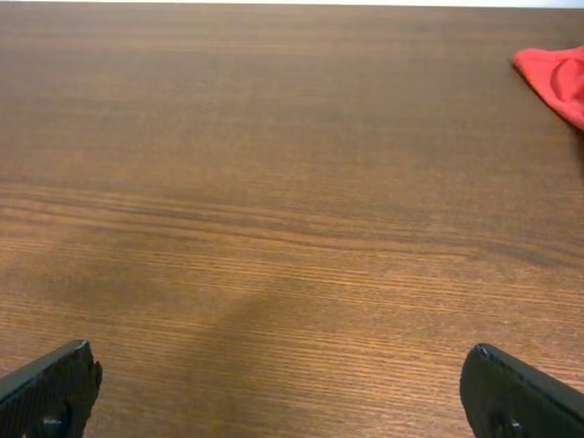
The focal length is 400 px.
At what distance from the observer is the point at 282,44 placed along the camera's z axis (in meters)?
0.47

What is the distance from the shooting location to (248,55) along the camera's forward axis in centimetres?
45.3

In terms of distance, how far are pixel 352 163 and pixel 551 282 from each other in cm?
16.2

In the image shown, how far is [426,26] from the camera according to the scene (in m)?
0.49

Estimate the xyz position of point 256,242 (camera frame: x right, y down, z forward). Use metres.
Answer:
(-0.025, 0.016, 0.274)

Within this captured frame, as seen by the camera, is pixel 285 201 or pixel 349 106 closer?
pixel 285 201

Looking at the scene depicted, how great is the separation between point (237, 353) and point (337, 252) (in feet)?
0.31

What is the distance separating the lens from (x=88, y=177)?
31.9 cm

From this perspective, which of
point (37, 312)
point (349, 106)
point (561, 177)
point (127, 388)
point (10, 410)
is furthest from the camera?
point (349, 106)

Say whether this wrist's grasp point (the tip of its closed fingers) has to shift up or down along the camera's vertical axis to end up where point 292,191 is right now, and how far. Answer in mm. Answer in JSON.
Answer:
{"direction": "up", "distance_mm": 56}

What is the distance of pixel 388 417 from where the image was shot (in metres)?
0.20

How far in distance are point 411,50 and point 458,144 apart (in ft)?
0.56

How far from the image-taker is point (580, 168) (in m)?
0.32

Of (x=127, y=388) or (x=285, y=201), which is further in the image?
(x=285, y=201)

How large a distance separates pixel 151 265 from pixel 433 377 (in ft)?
0.61

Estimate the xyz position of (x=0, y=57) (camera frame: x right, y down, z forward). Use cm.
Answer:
(-35.3, -19.6, 46.1)

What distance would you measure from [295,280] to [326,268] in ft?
0.07

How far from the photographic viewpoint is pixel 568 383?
0.695ft

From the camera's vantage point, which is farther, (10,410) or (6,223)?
(6,223)

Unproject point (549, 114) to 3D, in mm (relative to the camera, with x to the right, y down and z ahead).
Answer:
(238, -96, 370)

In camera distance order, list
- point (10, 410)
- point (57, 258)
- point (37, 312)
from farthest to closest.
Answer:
point (57, 258) > point (37, 312) > point (10, 410)

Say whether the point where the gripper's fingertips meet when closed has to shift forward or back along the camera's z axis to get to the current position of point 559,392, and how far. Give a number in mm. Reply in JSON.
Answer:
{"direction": "back", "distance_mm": 26}

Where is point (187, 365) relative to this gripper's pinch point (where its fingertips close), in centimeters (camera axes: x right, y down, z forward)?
(-5.5, 4.7, 12.3)

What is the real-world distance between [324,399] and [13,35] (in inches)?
23.16

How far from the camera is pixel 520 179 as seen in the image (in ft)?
1.03

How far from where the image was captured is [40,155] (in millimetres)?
339

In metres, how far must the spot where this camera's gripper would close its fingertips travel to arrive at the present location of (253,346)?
0.14
